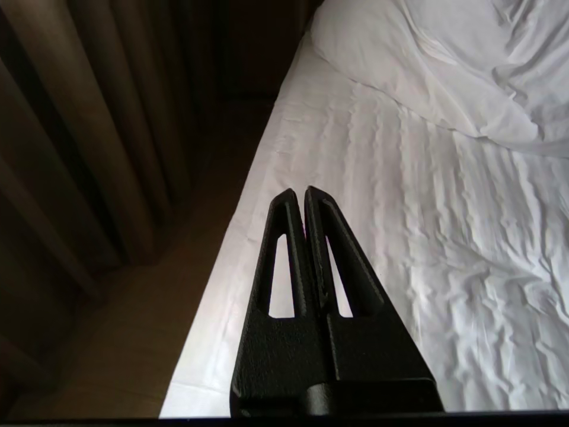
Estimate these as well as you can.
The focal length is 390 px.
Tell me which of the spot at pixel (100, 158) and the spot at pixel (62, 275) is more distant from the lens.
A) the spot at pixel (62, 275)
B) the spot at pixel (100, 158)
Answer: A
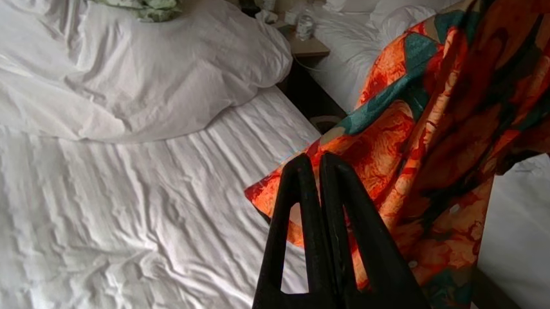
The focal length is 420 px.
Tell me which of the spot at pixel (312, 42) and the spot at pixel (152, 45) is more distant from the lens.
A) the spot at pixel (152, 45)
B) the spot at pixel (312, 42)
Answer: B
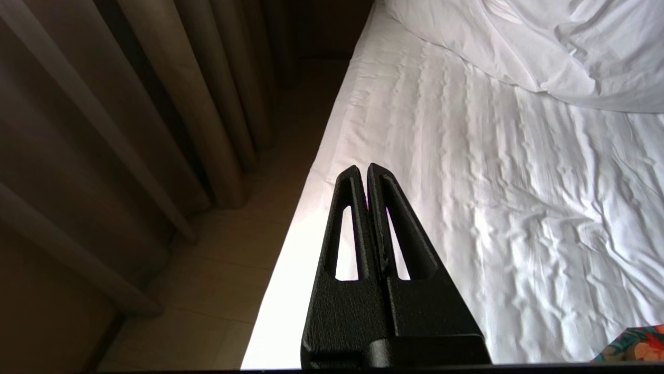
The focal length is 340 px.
Tell me which of the spot at pixel (275, 65) and the spot at pixel (381, 80) is more distant from the lens.
A) the spot at pixel (275, 65)
B) the spot at pixel (381, 80)
Answer: A
